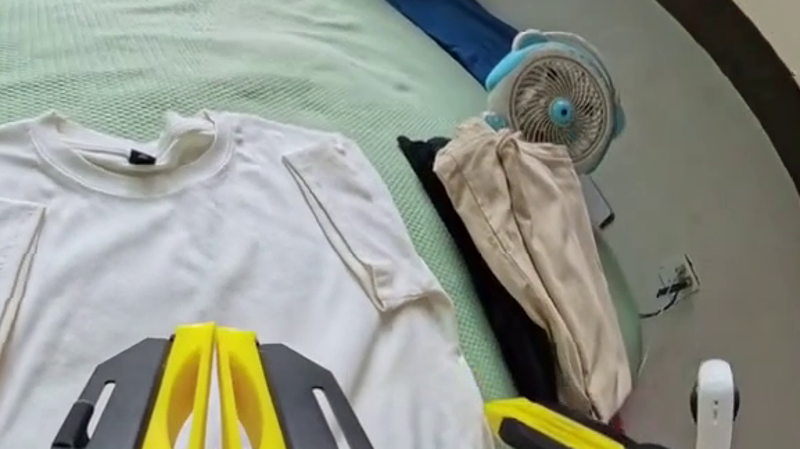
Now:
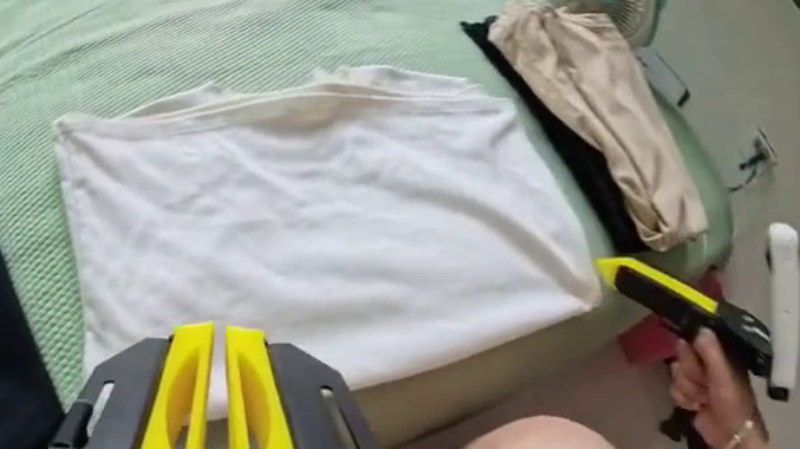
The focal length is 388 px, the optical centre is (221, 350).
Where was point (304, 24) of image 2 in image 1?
[207, 112]
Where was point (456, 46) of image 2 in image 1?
[387, 167]
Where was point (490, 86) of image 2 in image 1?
[414, 219]
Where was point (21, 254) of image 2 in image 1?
out of view
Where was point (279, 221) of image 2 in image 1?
hidden
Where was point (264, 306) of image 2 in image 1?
out of view
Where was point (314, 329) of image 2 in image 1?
out of view
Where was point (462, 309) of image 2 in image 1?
out of view
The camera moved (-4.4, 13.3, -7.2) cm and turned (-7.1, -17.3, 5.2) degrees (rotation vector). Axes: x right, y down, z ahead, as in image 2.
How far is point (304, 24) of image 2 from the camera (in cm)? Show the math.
In image 1: (207, 112)
Lens distortion: too large to triangulate
Depth by eye ≈ 40.9 cm
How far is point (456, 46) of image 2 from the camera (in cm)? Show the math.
In image 1: (387, 167)
Lens distortion: too large to triangulate
Depth by eye ≈ 39.8 cm
